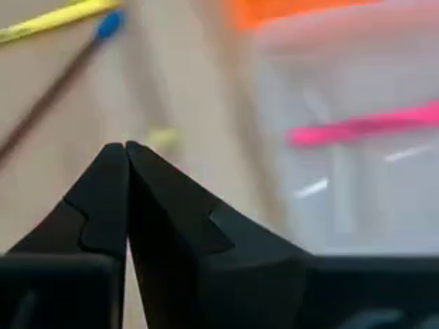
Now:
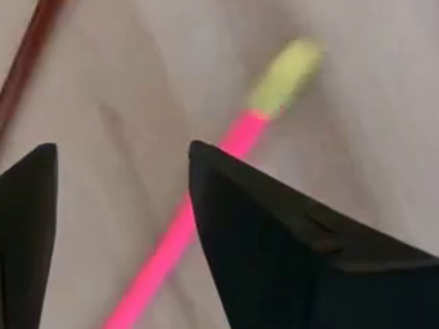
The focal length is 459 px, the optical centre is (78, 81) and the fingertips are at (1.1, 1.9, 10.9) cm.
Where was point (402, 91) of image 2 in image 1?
[211, 158]
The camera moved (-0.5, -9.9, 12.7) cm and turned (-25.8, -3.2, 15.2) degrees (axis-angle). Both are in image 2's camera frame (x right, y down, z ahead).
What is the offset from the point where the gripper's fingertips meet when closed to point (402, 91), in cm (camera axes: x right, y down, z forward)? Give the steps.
Match in image 1: (211, 158)
Lens distortion: small
Without the rotation = (211, 158) rotated by (25.8, 3.2, -15.2) degrees = (234, -96)
Disparity in y = -96 - 91 = -187 px
Pixels from centre = -96 - 81 = -177 px
Depth = (focal length × move down - pixels from centre × move ahead) / disparity = (459 × (-9.9) - (-177) × 12.7) / (-187) = (-4544.1 - (-2247.9)) / (-187) = -2296.2 / (-187) = 12.3 cm
Right of the camera = (x - centre x) × depth / focal length = (402 - 78) × 12.3 / 459 = 8.7 cm
Down from the camera = (y - centre y) × depth / focal length = (91 - 81) × 12.3 / 459 = 0.3 cm
Offset = (right, down, depth) - fingertips = (8.7, 0.3, 12.3) - (1.1, 1.9, 10.9) = (7.6, -1.6, 1.4) cm
Between the fingers? no
